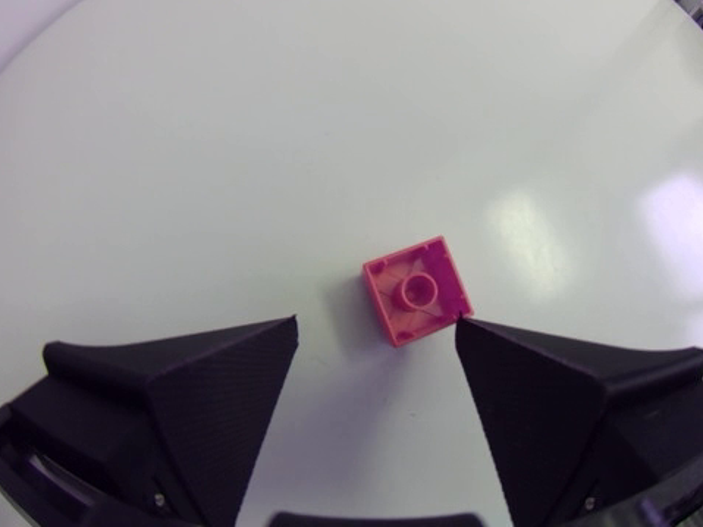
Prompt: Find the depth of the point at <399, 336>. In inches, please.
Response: It's about 4.6 inches away.

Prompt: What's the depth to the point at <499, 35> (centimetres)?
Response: Looks like 16.6 centimetres.

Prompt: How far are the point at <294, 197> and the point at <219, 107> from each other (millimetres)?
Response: Roughly 68 millimetres.

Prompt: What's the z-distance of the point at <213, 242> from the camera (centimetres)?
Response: About 13.9 centimetres.

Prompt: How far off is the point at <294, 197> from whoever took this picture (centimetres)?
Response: Maybe 14.3 centimetres.

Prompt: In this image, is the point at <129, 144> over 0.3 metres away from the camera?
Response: nope

